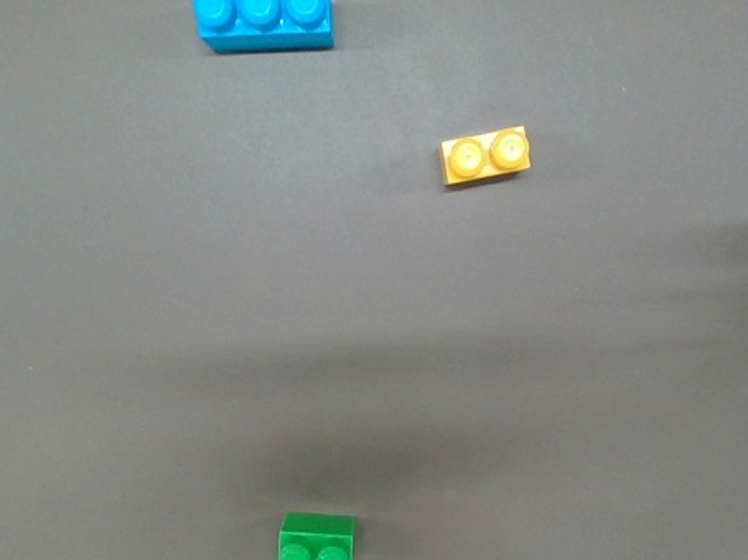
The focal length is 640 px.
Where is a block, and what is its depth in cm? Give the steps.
Position in the image: (261, 17)
Opposite edges: (197, 19), (330, 14)
Size in the image = √((330 - 197)² + (19 - 14)²) = 133 px
Real size ≈ 9.2 cm
Distance = focal length · real size / size in the image = 640 · 9.2 / 133 = 44.3 cm
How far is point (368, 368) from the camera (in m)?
0.542
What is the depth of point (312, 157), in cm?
50.2
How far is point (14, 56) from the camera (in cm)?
48.0
